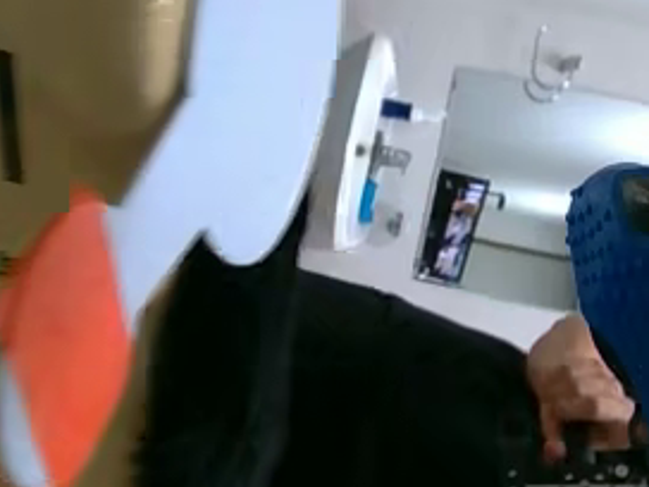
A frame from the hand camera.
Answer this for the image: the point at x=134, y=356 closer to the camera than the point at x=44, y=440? No
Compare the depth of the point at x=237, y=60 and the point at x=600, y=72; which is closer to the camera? point at x=237, y=60
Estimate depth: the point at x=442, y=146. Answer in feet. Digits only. 8.7
